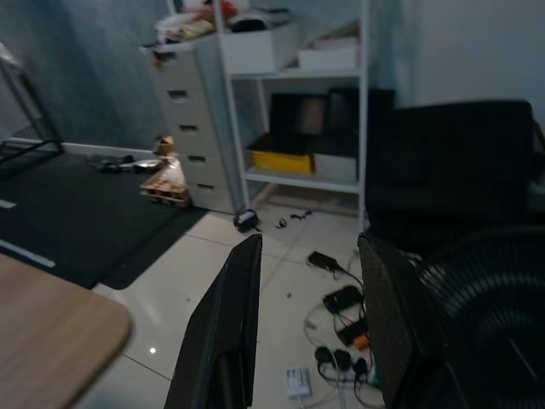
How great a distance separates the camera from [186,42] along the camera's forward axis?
3.907 feet

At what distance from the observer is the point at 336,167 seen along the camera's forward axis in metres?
1.27

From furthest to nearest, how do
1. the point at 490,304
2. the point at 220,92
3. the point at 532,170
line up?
the point at 220,92
the point at 532,170
the point at 490,304

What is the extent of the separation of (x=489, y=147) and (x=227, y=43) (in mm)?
881

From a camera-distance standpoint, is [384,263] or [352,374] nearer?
[384,263]

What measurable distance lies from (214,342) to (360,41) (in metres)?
1.13

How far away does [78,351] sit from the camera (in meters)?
0.32

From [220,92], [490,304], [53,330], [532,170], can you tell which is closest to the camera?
[53,330]

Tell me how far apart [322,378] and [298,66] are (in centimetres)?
96.3

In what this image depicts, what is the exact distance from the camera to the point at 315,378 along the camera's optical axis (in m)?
0.92

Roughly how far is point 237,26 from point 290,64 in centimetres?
22.0

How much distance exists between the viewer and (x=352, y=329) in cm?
99.1

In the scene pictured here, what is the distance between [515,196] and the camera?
3.008ft

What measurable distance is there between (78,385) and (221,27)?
1.15m

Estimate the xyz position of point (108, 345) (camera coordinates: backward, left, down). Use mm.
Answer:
(-313, 150, 130)

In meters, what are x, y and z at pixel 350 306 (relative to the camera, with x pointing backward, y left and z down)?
(-1.056, -0.233, 0.318)

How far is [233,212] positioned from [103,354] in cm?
124.3

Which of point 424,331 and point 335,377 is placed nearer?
point 424,331

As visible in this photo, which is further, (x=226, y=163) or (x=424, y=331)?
(x=226, y=163)

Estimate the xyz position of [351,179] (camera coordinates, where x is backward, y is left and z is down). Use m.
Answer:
(-1.265, -0.282, -0.082)

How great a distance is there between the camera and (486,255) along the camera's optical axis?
0.44m

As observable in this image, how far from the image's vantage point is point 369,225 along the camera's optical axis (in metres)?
1.30

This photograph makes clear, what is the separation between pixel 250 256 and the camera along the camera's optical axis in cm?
10.9
